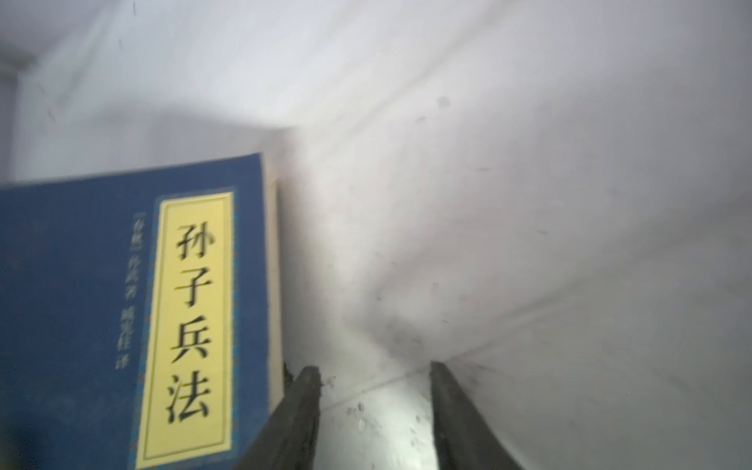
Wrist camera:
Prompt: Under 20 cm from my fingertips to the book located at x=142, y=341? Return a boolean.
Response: True

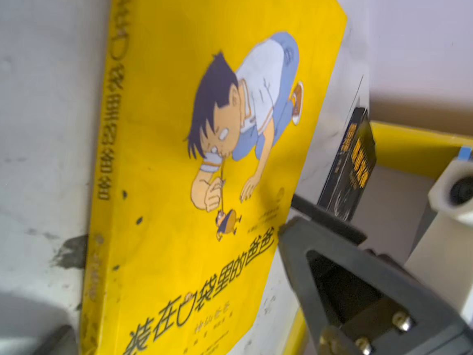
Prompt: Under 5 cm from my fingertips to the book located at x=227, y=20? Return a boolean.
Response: False

